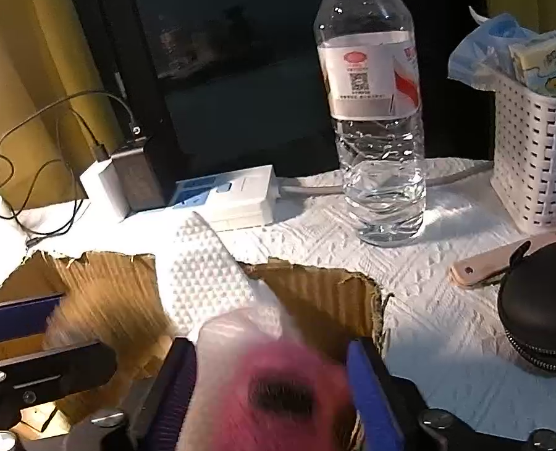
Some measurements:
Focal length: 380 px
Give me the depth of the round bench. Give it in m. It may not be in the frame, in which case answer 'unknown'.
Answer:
unknown
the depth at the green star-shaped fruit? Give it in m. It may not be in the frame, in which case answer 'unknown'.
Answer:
unknown
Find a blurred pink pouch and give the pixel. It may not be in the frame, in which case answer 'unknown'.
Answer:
<278, 422>
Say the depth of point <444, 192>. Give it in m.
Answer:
0.329 m.
